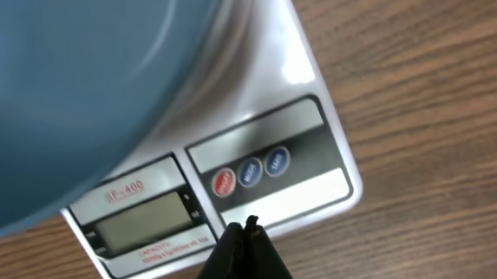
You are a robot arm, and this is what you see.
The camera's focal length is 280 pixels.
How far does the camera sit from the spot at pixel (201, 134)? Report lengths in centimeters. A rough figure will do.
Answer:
14 cm
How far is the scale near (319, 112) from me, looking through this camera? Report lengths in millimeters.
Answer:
129 mm
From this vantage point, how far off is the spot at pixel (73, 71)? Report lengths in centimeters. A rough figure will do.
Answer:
11 cm
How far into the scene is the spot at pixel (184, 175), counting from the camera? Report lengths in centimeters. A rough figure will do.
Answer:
14 cm
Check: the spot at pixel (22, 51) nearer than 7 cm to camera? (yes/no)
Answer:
No
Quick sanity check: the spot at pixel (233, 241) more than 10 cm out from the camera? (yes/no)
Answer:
No
